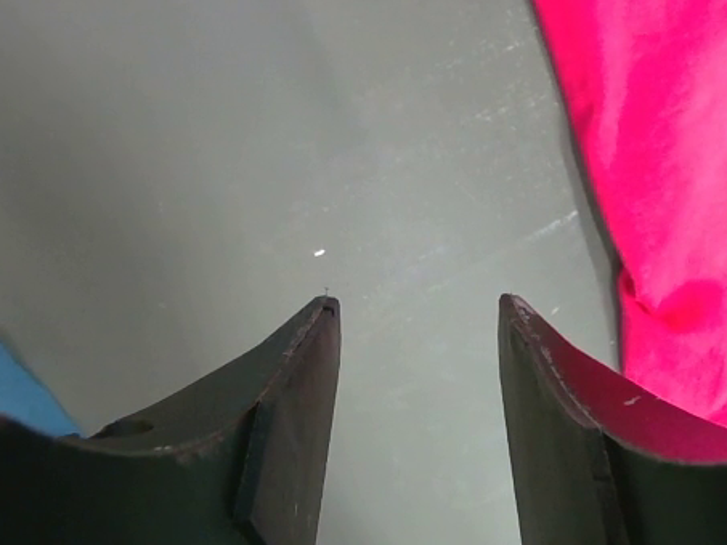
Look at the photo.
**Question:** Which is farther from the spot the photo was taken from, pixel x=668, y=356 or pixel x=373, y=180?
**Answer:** pixel x=668, y=356

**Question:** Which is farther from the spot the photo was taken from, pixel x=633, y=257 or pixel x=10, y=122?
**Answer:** pixel x=633, y=257

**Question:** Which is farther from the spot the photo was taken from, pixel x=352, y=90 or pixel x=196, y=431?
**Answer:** pixel x=352, y=90

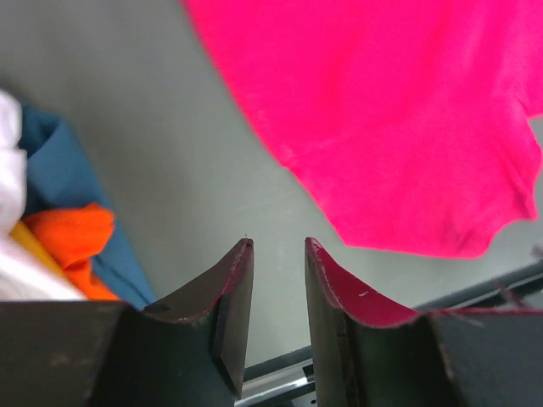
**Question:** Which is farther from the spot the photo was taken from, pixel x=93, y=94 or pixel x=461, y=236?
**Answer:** pixel x=461, y=236

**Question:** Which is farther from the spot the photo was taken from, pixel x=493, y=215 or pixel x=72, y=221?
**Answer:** pixel x=493, y=215

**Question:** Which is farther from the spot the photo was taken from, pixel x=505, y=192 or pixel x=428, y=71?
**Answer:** pixel x=505, y=192

